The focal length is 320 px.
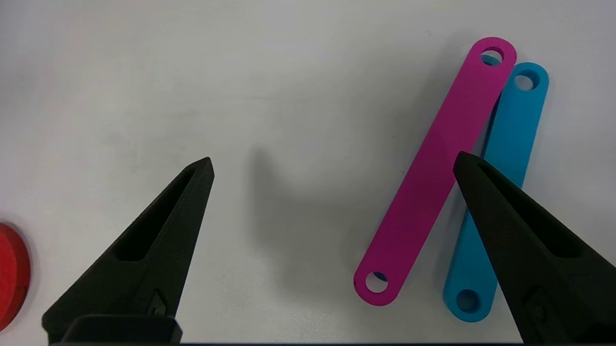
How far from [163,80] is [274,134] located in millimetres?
78

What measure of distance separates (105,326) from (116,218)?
0.137m

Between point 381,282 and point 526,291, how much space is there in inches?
2.71

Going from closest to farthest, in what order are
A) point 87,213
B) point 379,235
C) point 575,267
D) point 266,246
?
point 575,267 → point 379,235 → point 266,246 → point 87,213

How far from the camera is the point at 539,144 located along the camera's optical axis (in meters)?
0.142

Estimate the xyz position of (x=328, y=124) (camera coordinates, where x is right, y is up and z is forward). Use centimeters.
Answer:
(1.0, 2.5, 16.3)

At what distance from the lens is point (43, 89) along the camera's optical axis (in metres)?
0.204

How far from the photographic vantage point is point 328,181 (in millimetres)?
158

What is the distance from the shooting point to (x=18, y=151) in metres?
0.200

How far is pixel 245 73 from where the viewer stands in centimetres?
17.7

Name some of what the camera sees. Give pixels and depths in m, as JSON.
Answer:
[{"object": "spare pink bar", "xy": [434, 173], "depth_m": 0.136}, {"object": "spare blue bar", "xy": [505, 158], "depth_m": 0.136}]

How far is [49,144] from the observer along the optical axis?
0.196m

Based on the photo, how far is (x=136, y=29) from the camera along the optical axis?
19.7 cm

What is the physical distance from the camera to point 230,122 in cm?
17.4

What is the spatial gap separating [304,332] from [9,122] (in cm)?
22.9

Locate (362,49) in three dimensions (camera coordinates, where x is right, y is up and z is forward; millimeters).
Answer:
(28, 65, 166)

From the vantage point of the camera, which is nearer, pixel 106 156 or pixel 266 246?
pixel 266 246

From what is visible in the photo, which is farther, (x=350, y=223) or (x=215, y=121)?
(x=215, y=121)
